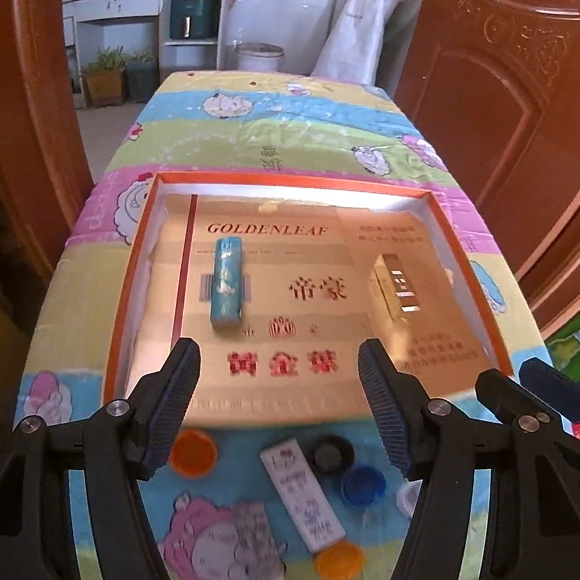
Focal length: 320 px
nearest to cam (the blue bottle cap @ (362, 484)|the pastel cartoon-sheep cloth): blue bottle cap
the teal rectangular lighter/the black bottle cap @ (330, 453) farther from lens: teal rectangular lighter
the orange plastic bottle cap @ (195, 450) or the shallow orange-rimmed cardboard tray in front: orange plastic bottle cap
